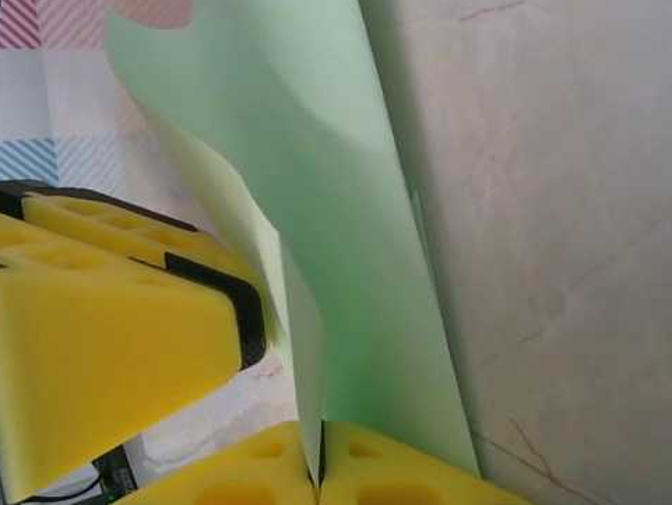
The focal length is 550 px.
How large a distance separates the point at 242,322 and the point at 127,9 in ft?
0.507

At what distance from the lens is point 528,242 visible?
63 millimetres

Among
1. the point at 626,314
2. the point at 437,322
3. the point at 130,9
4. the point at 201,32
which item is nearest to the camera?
the point at 626,314

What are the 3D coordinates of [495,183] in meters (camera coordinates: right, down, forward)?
(0.019, -0.008, 0.065)

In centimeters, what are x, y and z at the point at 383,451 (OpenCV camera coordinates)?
(0.7, 2.8, 7.9)

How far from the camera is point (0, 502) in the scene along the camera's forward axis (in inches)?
2.92

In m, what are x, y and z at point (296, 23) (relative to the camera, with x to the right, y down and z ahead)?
(-0.006, -0.037, 0.087)

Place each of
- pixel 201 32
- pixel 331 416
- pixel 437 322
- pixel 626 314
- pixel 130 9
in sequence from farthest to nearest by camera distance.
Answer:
pixel 130 9, pixel 201 32, pixel 331 416, pixel 437 322, pixel 626 314

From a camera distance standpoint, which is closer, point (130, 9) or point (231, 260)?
point (231, 260)

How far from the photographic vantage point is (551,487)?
0.066m

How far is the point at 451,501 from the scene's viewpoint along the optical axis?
0.216 feet

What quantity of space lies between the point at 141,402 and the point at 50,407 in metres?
0.013

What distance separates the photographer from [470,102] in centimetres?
6.6

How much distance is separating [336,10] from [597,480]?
0.068 metres

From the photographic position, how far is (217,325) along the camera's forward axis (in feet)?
0.288

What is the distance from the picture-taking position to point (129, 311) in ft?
0.263

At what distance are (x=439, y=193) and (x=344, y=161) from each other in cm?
1.6

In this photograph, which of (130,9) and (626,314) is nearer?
(626,314)

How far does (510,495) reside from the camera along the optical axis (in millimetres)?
67

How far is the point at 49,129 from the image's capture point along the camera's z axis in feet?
1.695

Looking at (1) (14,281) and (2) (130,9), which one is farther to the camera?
(2) (130,9)

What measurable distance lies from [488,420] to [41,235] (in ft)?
0.265
